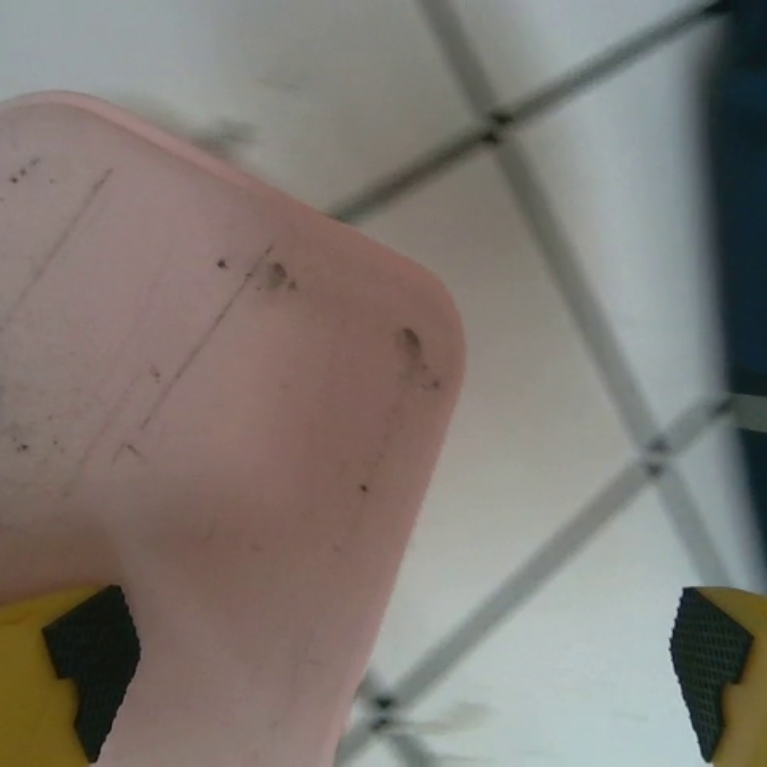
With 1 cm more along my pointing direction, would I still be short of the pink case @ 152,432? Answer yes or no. Yes.
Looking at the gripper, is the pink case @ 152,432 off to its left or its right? Left.
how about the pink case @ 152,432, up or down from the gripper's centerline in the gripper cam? Up.
